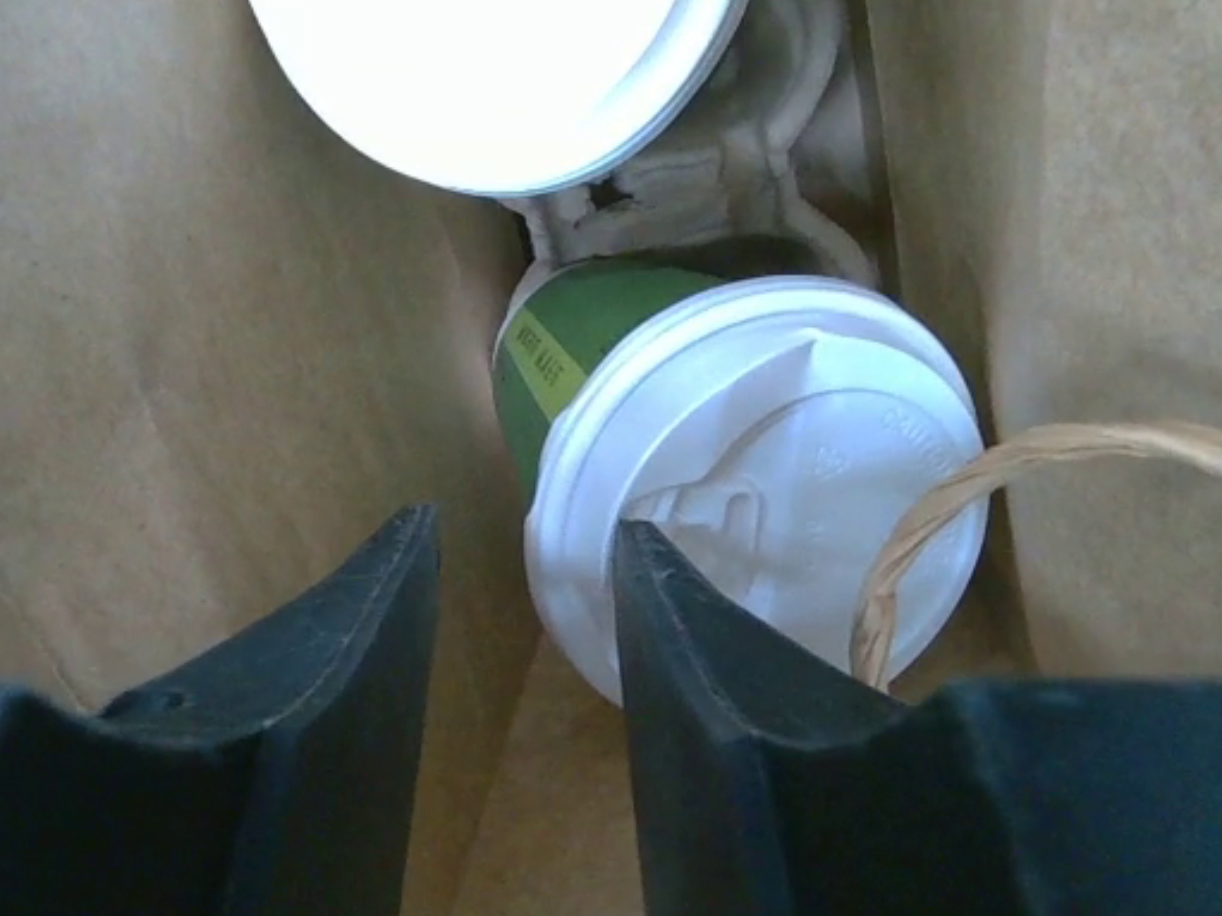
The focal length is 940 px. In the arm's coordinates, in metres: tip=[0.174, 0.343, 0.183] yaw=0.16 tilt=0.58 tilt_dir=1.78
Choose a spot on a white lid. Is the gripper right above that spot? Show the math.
White lid: pixel (778, 414)
Spot straight below the gripper: (521, 540)
Gap right in the picture ≈ 0.039 m
Gap up in the picture ≈ 0.022 m
Picture right, in the arm's axes = (cos(yaw), sin(yaw)) = (cos(0.16), sin(0.16)) = (0.987, 0.159)
Picture up, in the arm's axes = (-sin(yaw), cos(yaw)) = (-0.159, 0.987)
Move = gap right × picture right + gap up × picture up = 0.039 × (0.987, 0.159) + 0.022 × (-0.159, 0.987) = (0.035, 0.028) m
Goal = tip + move = (0.174, 0.343) + (0.035, 0.028) = (0.209, 0.371) m
Length of the move = √(0.035² + 0.028²) = 0.045 m
Lined up (within 0.02 m)? 0.045 ≥ 0.02, so no
